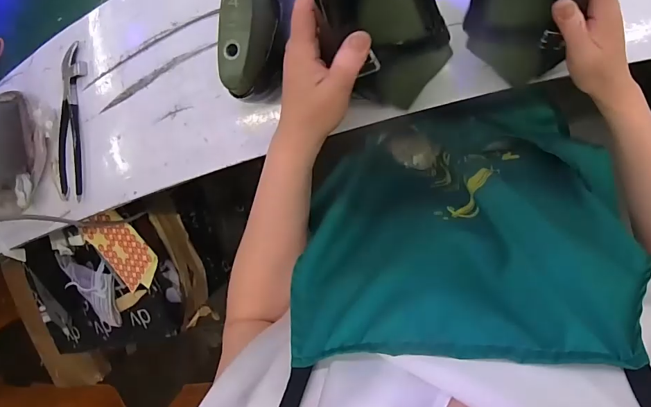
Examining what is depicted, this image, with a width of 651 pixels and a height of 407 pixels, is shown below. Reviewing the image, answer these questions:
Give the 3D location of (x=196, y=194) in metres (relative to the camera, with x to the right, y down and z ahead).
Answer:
(-0.281, -0.017, 0.891)

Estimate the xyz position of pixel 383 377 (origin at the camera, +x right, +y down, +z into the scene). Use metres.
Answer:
(0.027, 0.093, 0.213)

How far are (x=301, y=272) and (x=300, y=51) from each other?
0.17 meters

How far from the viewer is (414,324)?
9.15 inches

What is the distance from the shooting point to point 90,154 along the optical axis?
490mm

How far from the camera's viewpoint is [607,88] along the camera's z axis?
267 millimetres

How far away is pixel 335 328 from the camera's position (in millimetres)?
254

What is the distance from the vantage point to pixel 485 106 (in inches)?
20.76

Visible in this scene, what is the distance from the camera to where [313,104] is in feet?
1.06

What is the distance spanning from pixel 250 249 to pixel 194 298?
425 mm

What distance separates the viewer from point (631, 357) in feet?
0.55

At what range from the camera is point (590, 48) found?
244 mm

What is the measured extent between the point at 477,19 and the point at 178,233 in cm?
65.7

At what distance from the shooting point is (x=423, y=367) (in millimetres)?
209

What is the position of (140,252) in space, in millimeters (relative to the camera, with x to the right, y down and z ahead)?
(-302, 78, 634)
